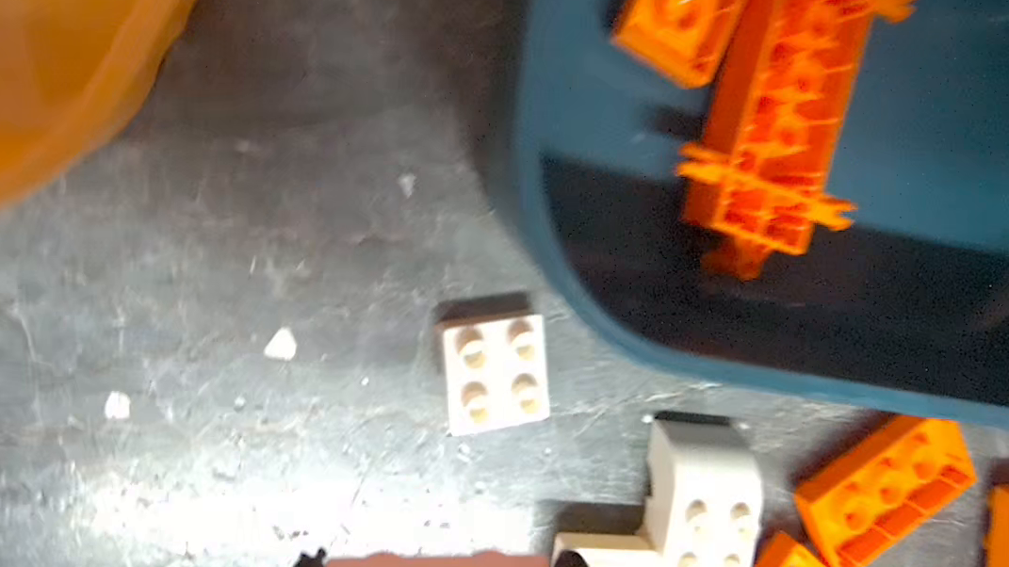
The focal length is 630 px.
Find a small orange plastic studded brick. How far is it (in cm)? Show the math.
Position in the image: (905, 470)
Opposite edges: (856, 446), (915, 527)
Apparent size = √((915 − 856)² + (527 − 446)²) = 100 px
Physical size ≈ 3.7 cm
Distance from the camera = focal length × physical size ÷ apparent size = 630 × 3.7 ÷ 100 = 23.3 cm
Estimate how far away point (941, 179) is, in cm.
23.1
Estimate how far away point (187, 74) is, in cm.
17.9
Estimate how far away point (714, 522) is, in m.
0.204
